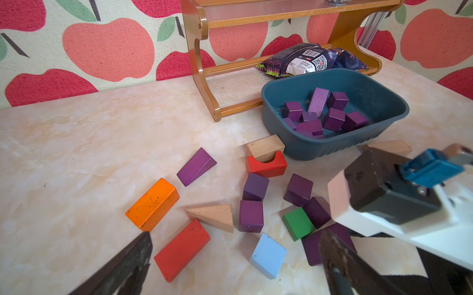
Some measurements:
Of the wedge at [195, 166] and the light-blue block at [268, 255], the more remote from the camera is the wedge.
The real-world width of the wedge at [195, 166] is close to 0.031 m.
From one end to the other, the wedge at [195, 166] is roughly 0.059 m.
